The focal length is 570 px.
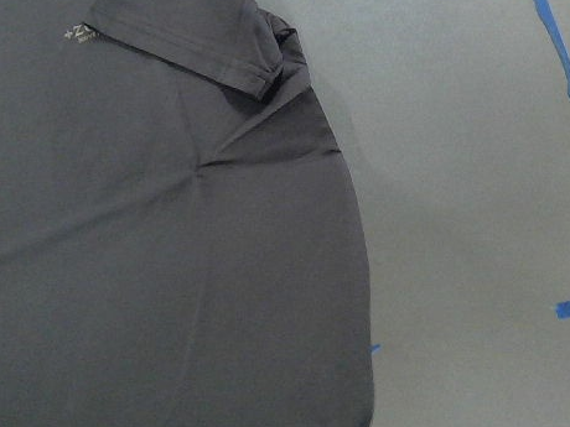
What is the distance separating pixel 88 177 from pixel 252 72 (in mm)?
150

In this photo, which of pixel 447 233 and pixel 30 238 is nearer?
pixel 447 233

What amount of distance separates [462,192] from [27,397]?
34.0 cm

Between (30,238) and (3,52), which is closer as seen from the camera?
(30,238)

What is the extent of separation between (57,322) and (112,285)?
0.047 m

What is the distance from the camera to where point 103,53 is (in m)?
0.462

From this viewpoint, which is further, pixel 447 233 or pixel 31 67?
pixel 31 67

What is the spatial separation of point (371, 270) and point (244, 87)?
0.169 m

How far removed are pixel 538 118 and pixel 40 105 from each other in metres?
0.382

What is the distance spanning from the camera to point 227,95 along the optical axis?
0.439 meters

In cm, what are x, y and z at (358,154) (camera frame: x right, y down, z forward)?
(5.4, -4.3, 41.5)

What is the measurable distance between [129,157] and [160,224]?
0.060 metres

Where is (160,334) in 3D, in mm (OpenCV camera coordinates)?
(-88, 86, 413)

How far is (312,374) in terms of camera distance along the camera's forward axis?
393 mm

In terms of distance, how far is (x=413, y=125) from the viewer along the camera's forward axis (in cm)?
41.3

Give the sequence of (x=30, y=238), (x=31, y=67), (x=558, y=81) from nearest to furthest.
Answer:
(x=558, y=81)
(x=30, y=238)
(x=31, y=67)

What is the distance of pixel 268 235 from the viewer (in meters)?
0.414

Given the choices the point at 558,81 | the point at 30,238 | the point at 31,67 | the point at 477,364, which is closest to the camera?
the point at 477,364

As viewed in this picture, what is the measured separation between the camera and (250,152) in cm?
42.8

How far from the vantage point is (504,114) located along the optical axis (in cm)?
40.4

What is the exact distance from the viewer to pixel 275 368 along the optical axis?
39.7cm

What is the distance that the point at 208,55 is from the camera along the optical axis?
448mm

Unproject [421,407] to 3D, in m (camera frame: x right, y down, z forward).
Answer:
(0.089, 0.126, 0.377)
